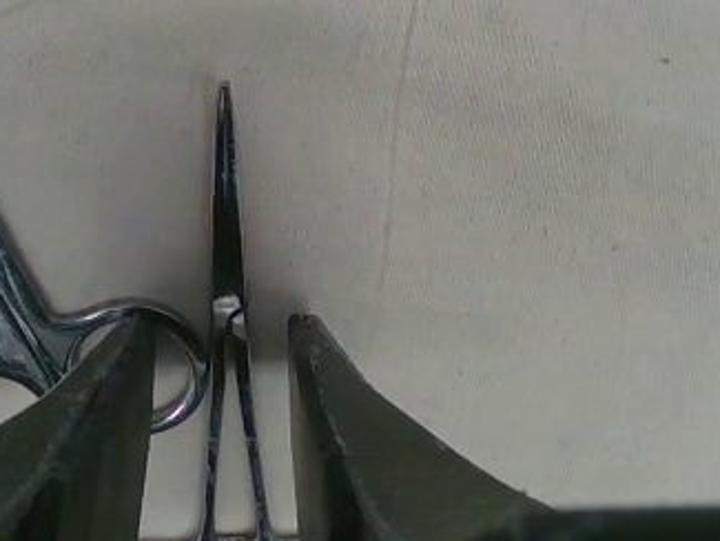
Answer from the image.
[INFO] the surface at (353,315) z-depth: 0.152m
[INFO] the surface at (701,253) vs the surface at (211,38) farther: The surface at (701,253)
[INFO] depth to the surface at (659,116): 0.142m
